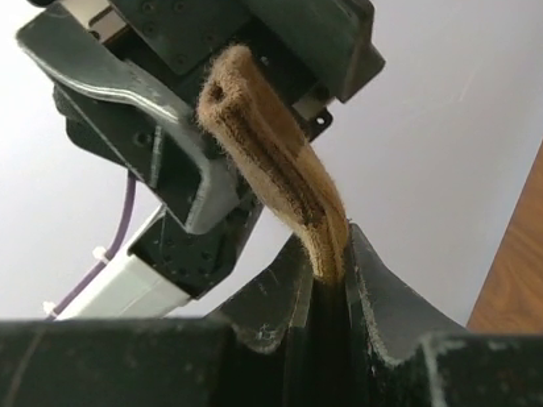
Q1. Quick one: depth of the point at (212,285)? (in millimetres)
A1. 342 mm

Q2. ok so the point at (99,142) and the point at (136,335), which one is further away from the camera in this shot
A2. The point at (99,142)

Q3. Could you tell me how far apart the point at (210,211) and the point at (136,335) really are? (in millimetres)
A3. 144 mm

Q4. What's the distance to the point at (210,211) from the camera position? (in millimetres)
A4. 179 mm

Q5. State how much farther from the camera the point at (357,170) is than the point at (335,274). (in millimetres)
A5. 640 mm

